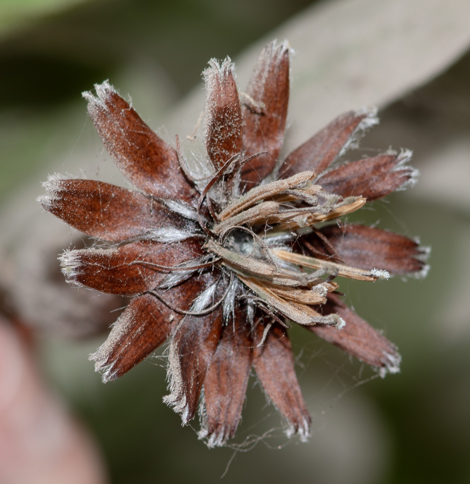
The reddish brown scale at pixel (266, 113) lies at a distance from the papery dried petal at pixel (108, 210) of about 6 mm.
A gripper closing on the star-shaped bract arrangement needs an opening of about 12 mm.
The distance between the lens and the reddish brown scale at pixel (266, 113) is 25 mm.
